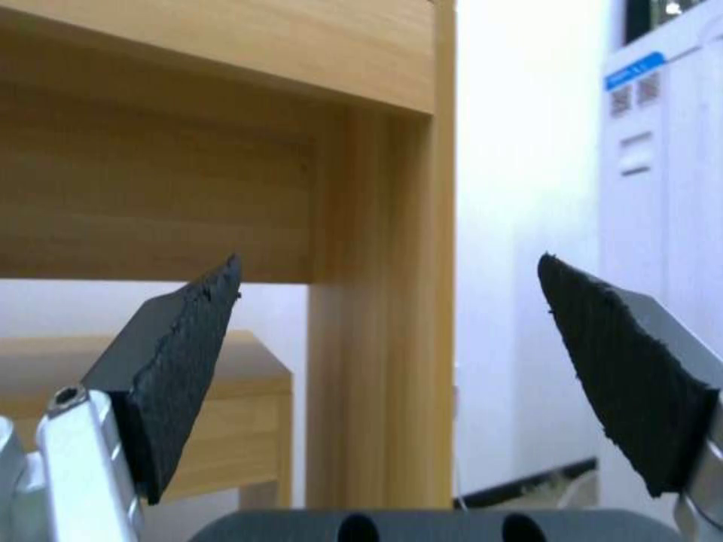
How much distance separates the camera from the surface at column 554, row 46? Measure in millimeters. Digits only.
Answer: 1382
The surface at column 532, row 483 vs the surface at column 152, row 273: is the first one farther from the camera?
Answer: Yep.
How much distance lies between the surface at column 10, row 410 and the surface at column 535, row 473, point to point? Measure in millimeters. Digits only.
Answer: 1433
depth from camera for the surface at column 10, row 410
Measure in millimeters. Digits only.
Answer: 319
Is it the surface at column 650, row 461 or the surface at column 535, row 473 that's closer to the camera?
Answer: surface at column 650, row 461
